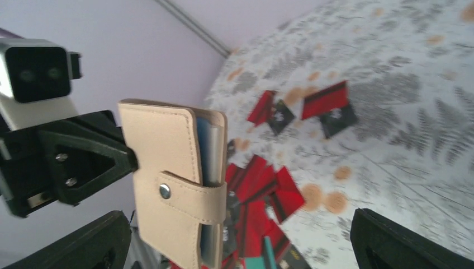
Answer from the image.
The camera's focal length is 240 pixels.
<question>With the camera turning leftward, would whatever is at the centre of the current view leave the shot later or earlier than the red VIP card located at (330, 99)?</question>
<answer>later</answer>
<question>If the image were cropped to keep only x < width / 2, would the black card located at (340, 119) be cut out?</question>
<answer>yes</answer>
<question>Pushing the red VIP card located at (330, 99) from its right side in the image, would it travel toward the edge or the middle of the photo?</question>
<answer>the middle</answer>
